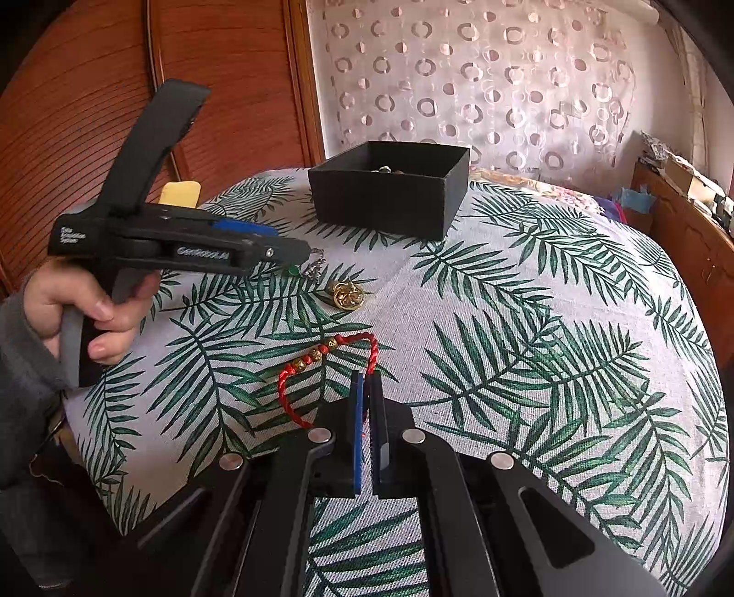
grip width for the gold ornament at [347, 295]: 21 mm
closest between the palm-leaf-patterned white bedspread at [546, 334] and the black square open-topped jewelry box: the palm-leaf-patterned white bedspread
range to the gold ornament at [347, 295]: 184 mm
